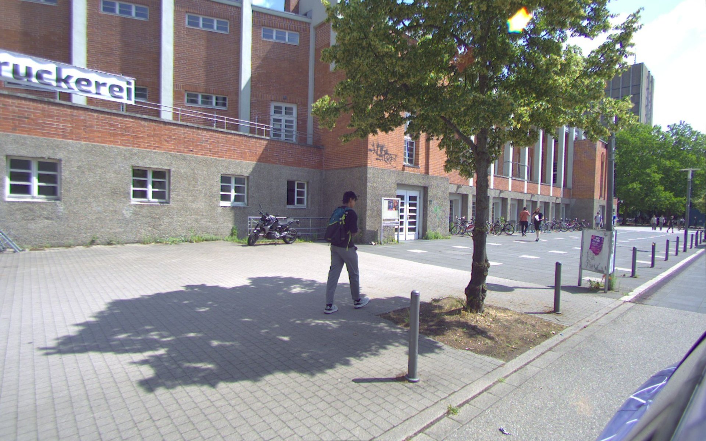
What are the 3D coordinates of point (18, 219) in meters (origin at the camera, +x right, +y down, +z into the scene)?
(-9.05, 0.07, 10.03)

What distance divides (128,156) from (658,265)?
17405 millimetres

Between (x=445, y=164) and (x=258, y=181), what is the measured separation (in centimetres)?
1011

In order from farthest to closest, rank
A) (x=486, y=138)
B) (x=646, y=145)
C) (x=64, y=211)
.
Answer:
(x=646, y=145) → (x=64, y=211) → (x=486, y=138)

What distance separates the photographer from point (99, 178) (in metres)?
11.2

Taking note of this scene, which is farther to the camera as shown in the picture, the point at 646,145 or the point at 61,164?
the point at 646,145

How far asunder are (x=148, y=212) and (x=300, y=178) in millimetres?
6264

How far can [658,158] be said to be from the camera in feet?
197

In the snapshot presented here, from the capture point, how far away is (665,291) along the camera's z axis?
775 centimetres

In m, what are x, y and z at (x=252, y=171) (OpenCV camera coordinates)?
(-3.83, -1.73, 14.58)

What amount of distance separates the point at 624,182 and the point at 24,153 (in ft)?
248

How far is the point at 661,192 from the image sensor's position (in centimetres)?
5837

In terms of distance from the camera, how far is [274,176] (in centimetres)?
1531

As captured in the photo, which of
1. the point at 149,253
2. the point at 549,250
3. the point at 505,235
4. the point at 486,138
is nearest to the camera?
the point at 486,138

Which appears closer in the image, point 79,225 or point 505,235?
point 79,225

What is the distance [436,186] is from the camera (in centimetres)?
1812

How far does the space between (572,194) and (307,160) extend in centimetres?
3284

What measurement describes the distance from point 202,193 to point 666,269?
50.2ft

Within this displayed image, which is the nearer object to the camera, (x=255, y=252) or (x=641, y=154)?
(x=255, y=252)

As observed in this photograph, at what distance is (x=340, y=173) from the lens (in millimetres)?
16173

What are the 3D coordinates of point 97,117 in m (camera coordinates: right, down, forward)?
(-7.67, -2.91, 11.15)

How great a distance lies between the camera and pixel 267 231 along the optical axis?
1271 cm

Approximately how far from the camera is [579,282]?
27.4 feet
